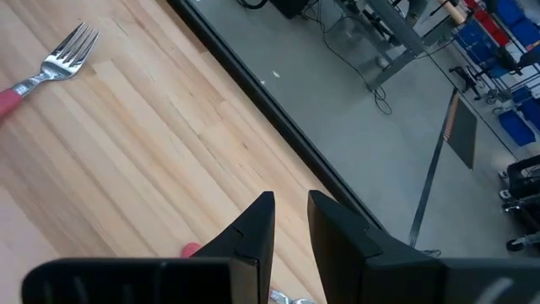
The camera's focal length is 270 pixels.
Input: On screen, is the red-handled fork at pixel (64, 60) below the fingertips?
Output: no
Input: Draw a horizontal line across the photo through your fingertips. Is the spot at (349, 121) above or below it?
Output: above
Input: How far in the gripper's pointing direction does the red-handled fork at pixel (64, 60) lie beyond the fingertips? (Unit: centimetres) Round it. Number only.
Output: 19
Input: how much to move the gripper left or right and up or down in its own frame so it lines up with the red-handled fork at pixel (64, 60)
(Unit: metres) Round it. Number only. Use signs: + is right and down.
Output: [-0.22, -0.05]
